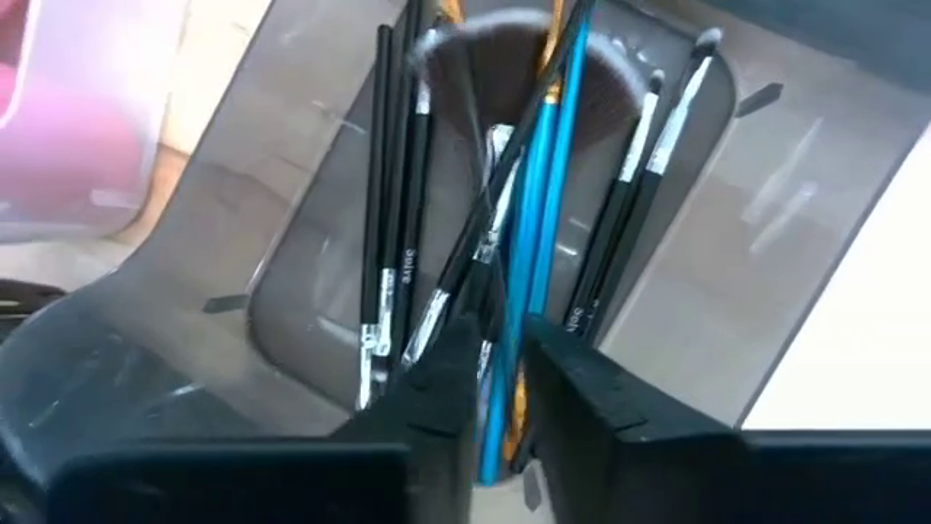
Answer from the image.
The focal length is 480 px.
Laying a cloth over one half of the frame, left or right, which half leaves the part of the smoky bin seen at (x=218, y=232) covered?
Left.

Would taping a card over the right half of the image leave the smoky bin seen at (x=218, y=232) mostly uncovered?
Yes.

